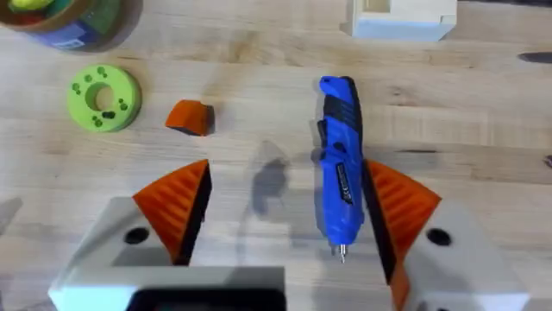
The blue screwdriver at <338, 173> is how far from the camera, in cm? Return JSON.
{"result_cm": 36.9}

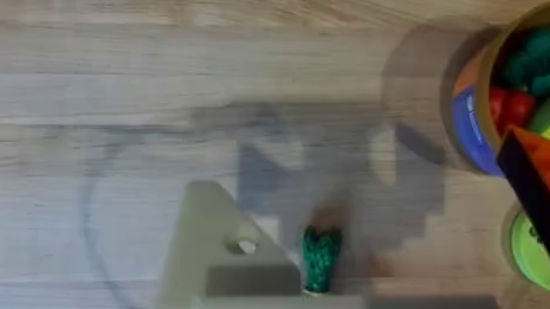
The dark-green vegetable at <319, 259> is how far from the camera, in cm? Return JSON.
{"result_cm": 37.9}

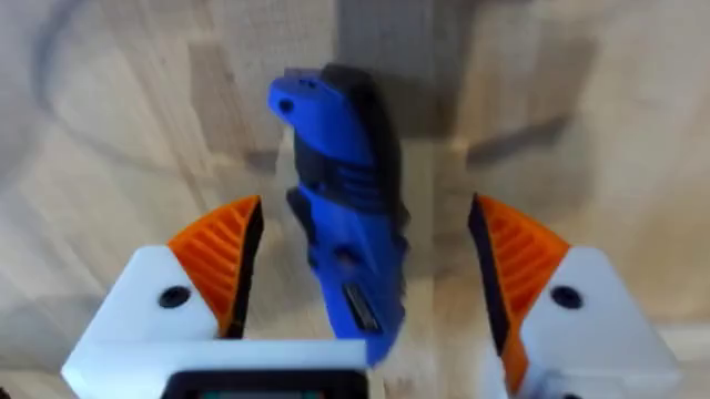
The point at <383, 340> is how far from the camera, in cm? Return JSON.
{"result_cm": 25.4}

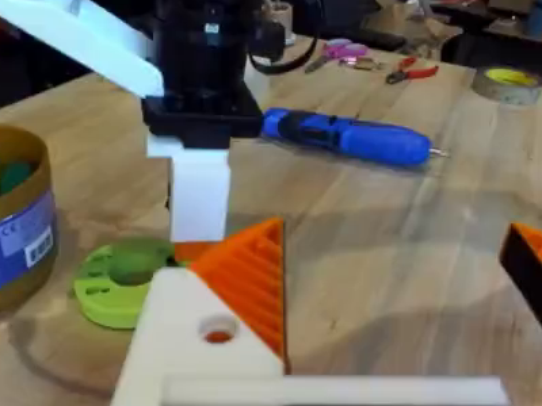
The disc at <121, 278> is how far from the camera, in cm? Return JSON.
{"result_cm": 39.6}

